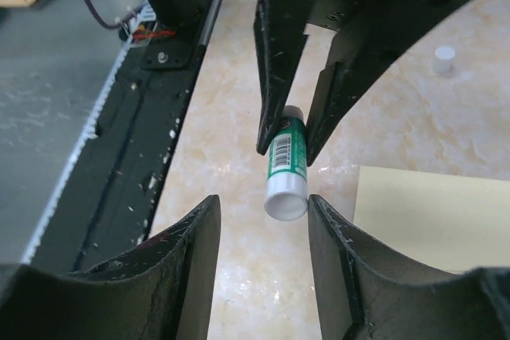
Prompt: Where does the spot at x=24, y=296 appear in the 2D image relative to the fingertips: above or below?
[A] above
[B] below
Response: [B]

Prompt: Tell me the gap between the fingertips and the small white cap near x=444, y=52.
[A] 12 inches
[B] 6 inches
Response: [A]

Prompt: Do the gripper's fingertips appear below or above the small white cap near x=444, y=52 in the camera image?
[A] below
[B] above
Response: [A]

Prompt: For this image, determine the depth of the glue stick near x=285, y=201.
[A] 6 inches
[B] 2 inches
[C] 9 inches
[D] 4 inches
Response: [A]

